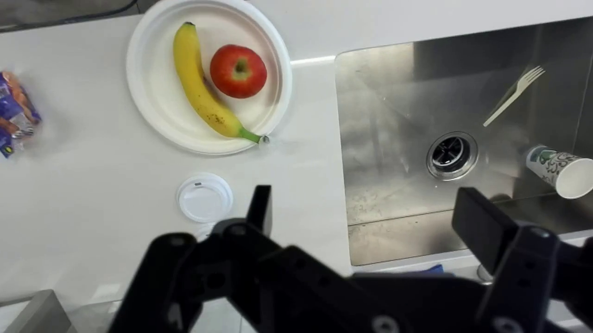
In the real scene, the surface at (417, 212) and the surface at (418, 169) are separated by 113 millimeters, point to point.
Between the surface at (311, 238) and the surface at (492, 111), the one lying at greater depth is the surface at (492, 111).
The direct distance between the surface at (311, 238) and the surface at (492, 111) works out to 476 millimeters.
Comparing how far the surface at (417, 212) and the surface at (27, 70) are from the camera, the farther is the surface at (417, 212).
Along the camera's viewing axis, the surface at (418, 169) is 775 millimeters out.
